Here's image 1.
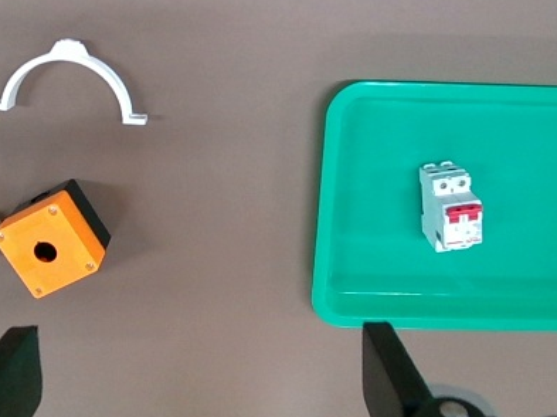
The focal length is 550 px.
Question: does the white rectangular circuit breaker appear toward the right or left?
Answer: right

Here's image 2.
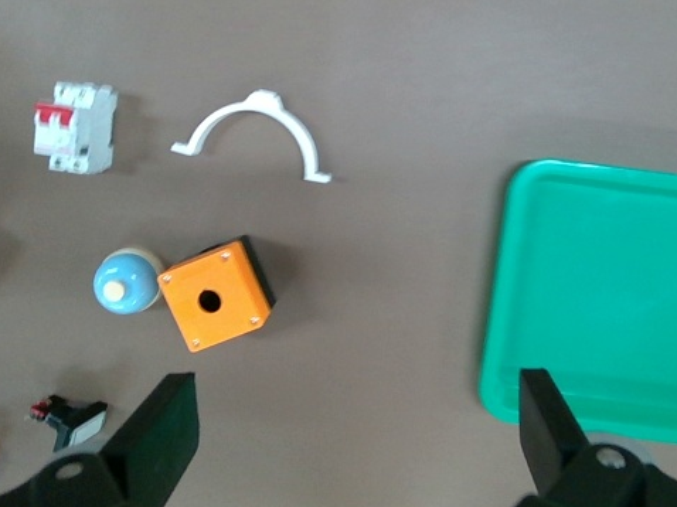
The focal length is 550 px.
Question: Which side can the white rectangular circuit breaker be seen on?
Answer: left

